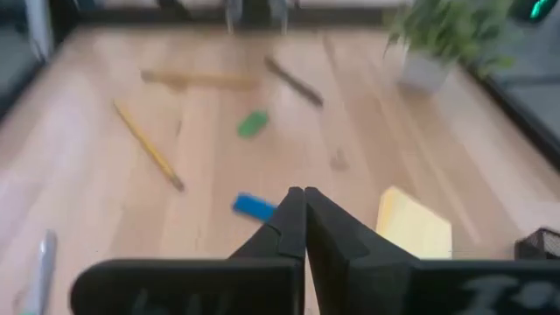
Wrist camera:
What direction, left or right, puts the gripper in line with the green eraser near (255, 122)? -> That's left.
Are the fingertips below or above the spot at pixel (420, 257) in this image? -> In the image, the fingertips are above the spot at pixel (420, 257).
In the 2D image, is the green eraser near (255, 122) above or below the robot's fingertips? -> The green eraser near (255, 122) appears above the robot's fingertips in the 2D image.
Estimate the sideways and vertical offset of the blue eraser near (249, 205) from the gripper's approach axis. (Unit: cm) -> Aligning the claw with the blue eraser near (249, 205) in gripper coordinates takes 4 cm to the left and 10 cm down.
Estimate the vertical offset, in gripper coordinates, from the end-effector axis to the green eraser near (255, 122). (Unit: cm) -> For the arm to point straight at the green eraser near (255, 122), its up/down shift in the end effector's frame is 4 cm down.
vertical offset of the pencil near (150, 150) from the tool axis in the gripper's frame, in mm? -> In the gripper's own frame, the vertical correction needed to align with the pencil near (150, 150) is 62 mm down.
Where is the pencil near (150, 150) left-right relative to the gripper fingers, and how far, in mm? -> 170 mm to the left, more or less.
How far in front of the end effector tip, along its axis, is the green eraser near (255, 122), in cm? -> Around 29 cm forward.
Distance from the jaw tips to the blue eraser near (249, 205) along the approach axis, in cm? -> Approximately 17 cm.
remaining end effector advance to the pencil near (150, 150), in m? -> 0.23 m from the fingertips.
